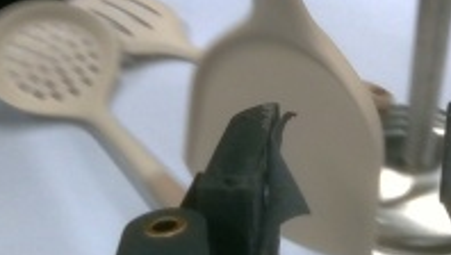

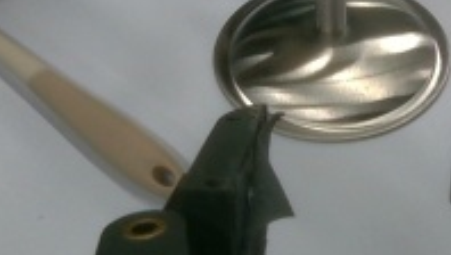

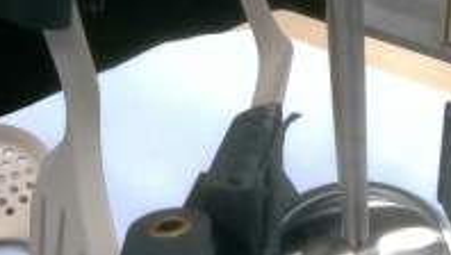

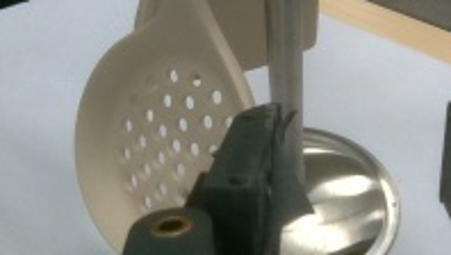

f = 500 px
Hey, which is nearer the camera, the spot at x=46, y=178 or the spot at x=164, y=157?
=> The spot at x=164, y=157.
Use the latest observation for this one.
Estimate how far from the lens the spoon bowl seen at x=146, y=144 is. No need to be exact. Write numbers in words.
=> Two hundred eighteen millimetres.
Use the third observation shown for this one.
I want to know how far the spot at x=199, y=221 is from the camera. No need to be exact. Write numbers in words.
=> Seventy-one millimetres.
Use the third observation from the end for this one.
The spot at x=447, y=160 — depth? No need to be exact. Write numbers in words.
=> Two hundred forty-three millimetres.
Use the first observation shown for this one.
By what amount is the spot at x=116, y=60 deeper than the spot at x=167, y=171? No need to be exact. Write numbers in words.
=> Eighty-two millimetres.
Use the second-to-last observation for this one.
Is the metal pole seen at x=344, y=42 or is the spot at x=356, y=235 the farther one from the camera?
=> The spot at x=356, y=235.
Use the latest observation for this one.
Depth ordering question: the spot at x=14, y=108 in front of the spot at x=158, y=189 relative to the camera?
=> Nope.
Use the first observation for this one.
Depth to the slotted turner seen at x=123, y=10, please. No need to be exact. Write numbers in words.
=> Four hundred sixty-five millimetres.
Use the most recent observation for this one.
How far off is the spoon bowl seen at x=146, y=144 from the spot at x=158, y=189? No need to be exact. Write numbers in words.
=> Twenty millimetres.
